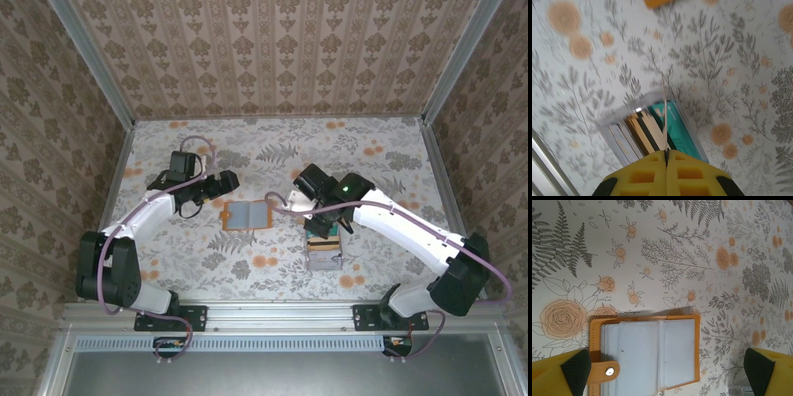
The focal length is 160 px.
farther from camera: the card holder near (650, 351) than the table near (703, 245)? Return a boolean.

false

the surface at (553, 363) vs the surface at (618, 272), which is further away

surface at (618, 272)

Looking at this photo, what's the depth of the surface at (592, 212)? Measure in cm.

18.2

